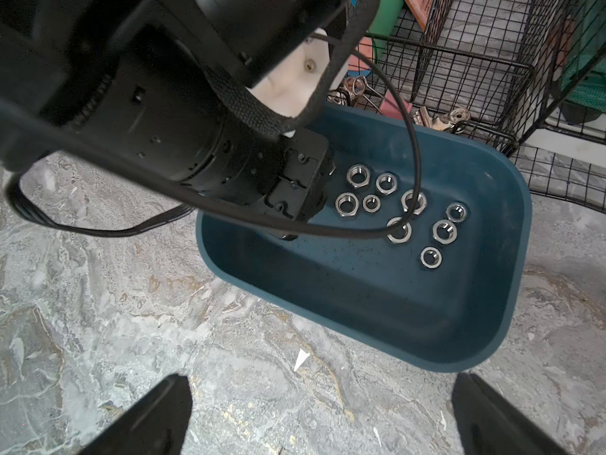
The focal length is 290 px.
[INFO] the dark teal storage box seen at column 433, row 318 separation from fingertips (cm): 19.1
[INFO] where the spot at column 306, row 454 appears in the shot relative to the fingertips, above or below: below
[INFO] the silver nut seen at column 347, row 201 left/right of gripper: right
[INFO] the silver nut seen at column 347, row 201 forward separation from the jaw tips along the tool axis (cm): 21.4
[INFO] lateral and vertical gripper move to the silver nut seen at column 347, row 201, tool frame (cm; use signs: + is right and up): (2.1, -2.6)
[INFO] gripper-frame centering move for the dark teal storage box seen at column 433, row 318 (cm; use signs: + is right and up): (9.5, -9.7)
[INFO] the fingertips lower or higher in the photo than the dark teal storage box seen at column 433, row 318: lower
